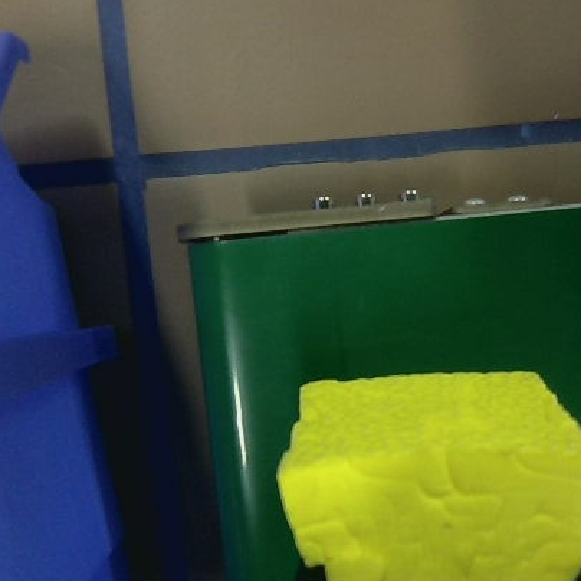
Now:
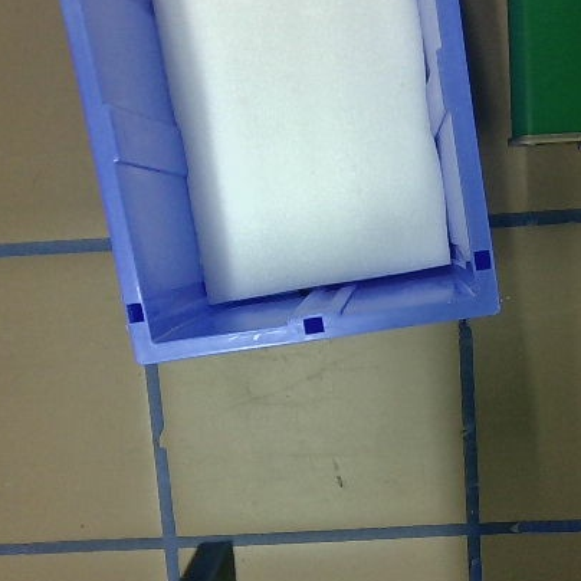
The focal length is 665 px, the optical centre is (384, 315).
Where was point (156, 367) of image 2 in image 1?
out of view
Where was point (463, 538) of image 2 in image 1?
out of view
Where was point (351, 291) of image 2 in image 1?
out of view
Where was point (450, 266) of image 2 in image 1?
out of view
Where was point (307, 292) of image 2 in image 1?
out of view
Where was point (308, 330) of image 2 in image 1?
out of view
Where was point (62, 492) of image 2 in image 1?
out of view
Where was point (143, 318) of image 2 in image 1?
out of view
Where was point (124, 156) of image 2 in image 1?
out of view
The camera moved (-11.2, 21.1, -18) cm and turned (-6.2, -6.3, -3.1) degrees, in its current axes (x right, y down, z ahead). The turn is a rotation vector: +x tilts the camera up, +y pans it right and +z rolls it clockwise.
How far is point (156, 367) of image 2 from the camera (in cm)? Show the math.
Match in image 1: out of view, so can't triangulate
Depth ~ 51.1 cm
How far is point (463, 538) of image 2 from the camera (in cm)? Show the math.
Match in image 1: out of view, so can't triangulate
Depth ~ 52.5 cm
